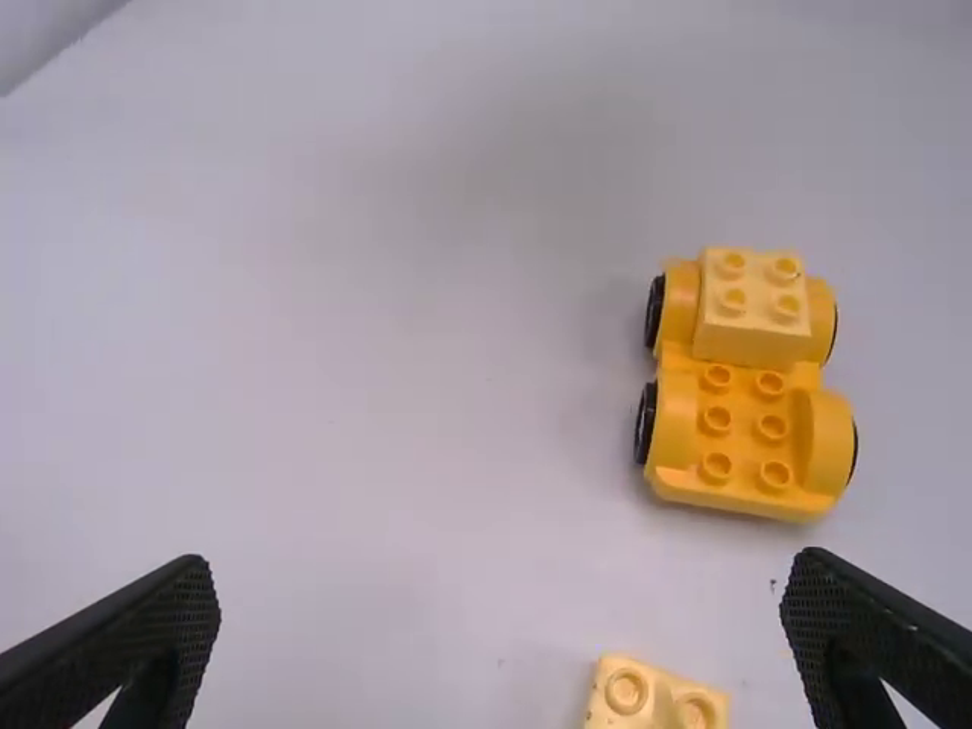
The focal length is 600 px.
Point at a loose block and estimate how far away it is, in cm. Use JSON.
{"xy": [653, 700], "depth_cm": 14.0}
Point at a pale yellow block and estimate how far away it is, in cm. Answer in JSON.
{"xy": [752, 312], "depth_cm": 18.3}
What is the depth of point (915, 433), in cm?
20.0
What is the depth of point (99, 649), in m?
0.068
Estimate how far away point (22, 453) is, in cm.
21.2
